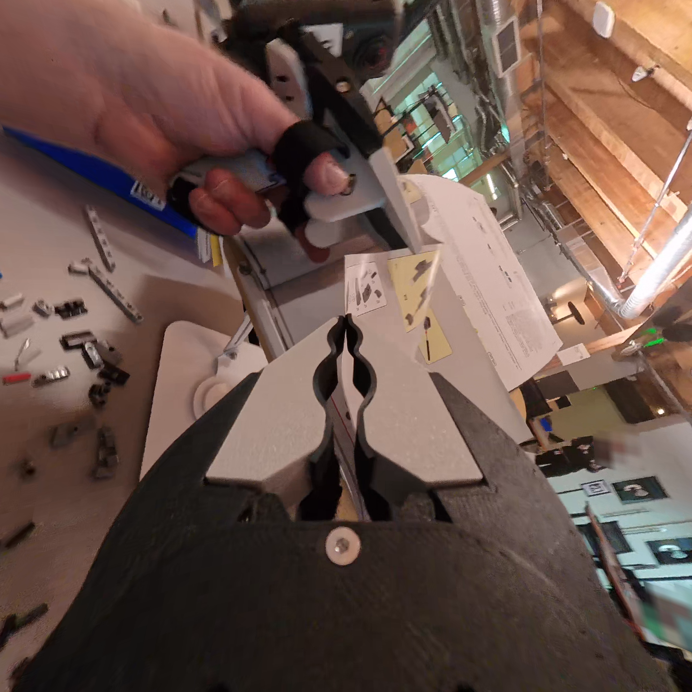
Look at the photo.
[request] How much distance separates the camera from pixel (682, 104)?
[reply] 306.1 cm
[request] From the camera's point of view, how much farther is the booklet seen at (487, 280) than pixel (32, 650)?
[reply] 16.4 cm
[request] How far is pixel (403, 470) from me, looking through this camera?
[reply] 6.6 cm
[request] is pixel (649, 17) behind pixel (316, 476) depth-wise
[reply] yes
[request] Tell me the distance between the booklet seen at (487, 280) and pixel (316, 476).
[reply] 36.1 cm
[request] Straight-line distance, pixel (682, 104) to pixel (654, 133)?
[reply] 29.4 cm
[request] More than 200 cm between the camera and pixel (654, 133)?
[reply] yes
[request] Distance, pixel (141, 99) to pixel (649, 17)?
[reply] 461.1 cm
